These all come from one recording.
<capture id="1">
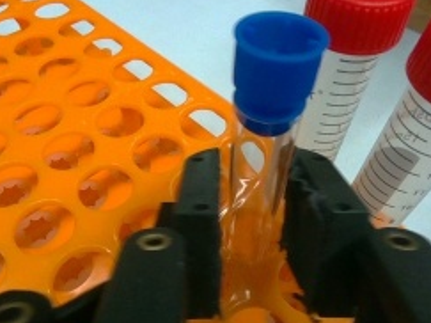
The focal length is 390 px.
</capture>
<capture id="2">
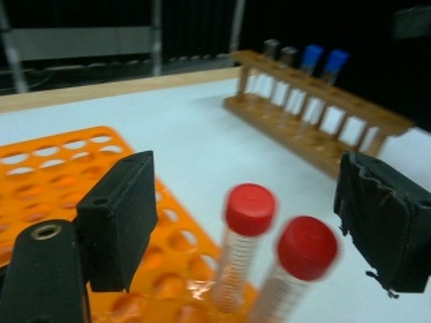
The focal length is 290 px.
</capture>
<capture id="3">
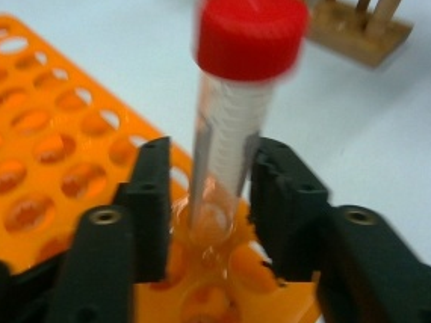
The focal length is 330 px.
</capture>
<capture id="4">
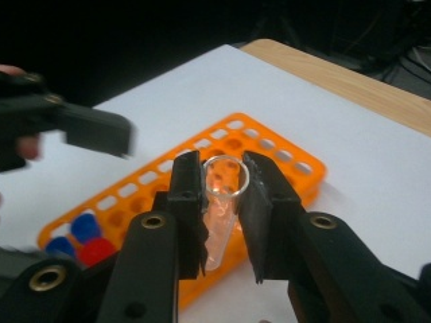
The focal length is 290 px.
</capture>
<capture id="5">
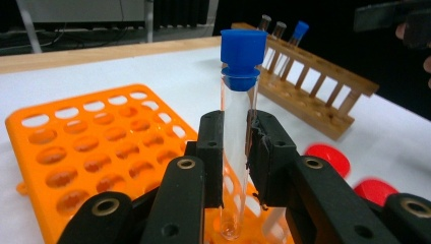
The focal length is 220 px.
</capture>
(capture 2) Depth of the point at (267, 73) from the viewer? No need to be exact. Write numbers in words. thirty-seven centimetres
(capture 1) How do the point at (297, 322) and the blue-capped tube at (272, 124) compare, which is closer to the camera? the blue-capped tube at (272, 124)
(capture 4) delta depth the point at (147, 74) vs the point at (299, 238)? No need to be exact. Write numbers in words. ninety-eight centimetres
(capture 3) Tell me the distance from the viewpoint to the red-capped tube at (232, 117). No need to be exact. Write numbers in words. seven centimetres
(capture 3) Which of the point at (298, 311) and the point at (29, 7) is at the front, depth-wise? the point at (298, 311)
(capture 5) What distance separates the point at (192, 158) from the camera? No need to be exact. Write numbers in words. seven centimetres
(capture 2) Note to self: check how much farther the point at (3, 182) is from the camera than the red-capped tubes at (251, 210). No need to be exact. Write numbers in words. nine centimetres
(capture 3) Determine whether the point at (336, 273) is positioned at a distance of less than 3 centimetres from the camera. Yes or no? no
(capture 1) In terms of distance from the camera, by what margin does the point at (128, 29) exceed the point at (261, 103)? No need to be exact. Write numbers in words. twenty-two centimetres
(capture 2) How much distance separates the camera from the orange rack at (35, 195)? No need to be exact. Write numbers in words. twenty centimetres
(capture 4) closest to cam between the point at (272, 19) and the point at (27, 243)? the point at (27, 243)
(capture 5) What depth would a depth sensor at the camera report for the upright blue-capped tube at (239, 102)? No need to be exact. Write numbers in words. eight centimetres
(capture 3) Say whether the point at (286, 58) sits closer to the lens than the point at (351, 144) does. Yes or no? yes
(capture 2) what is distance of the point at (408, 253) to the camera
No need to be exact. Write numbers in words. seven centimetres
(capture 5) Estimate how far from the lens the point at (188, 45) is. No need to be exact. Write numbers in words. fifty-five centimetres
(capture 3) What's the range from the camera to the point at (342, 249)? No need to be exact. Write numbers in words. six centimetres
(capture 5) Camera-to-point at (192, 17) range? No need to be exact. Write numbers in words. two hundred forty-nine centimetres
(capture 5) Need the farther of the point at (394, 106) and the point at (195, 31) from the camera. the point at (195, 31)
